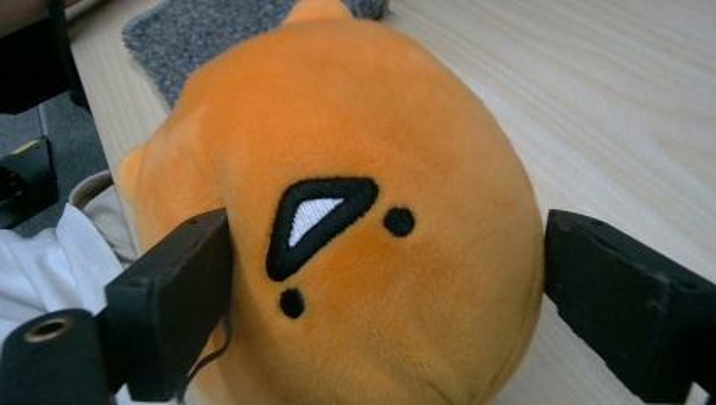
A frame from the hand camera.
By what amount is the point at (564, 270) deeper than the point at (159, 333)?
A. 27 millimeters
B. 14 millimeters
A. 27 millimeters
Find the distance between the point at (117, 51) and the camera.
A. 294 millimeters
B. 187 millimeters
A. 294 millimeters
I wonder if the point at (433, 294) is further away from the camera than the point at (617, 49).
A. Yes
B. No
B. No
For this image, determine the depth of the plush @ (384, 279).
A. 35 millimeters
B. 17 millimeters
C. 74 millimeters
C. 74 millimeters
Where along the depth axis is the point at (193, 257), counting from the camera?
A. 38 millimeters
B. 68 millimeters
B. 68 millimeters
distance camera the point at (130, 321)
A. 116 millimeters
B. 59 millimeters
C. 15 millimeters
D. 30 millimeters
B. 59 millimeters
